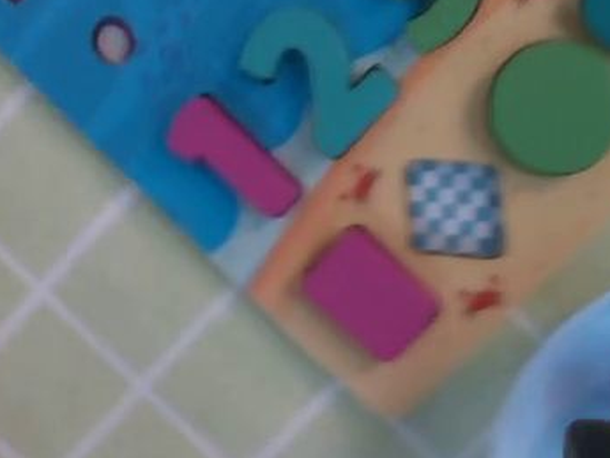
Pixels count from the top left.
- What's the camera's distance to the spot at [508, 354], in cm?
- 30 cm
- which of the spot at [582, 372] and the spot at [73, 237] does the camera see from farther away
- The spot at [73, 237]
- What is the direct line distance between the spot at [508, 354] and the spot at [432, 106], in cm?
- 7 cm
